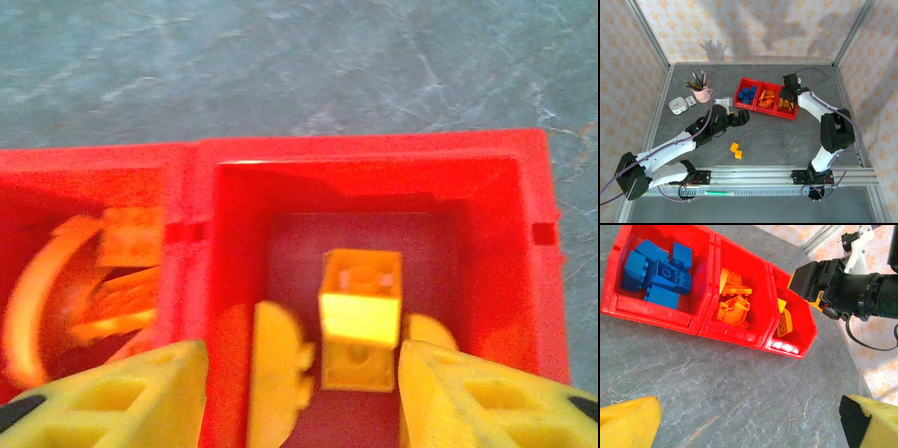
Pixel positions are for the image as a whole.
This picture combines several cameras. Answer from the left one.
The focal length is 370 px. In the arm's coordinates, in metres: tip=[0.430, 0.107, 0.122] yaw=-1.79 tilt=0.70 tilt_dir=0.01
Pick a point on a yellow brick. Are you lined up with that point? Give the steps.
Yellow brick: pixel (360, 313)
Where the gripper would land, going straight down: (332, 337)
Gap right in the picture ≈ 0.012 m
Gap up in the picture ≈ 0.010 m
Picture right, in the arm's axes = (cos(yaw), sin(yaw)) = (cos(-1.79), sin(-1.79)) = (-0.217, -0.976)
Picture up, in the arm's axes = (-sin(yaw), cos(yaw)) = (0.976, -0.217)
Move = gap right × picture right + gap up × picture up = 0.012 × (-0.217, -0.976) + 0.010 × (0.976, -0.217) = (0.007, -0.014) m
Goal = tip + move = (0.430, 0.107) + (0.007, -0.014) = (0.437, 0.093) m
Distance to move = √(0.007² + (-0.014)²) = 0.016 m
Lined up (within 0.02 m)? 0.016 < 0.02, so yes
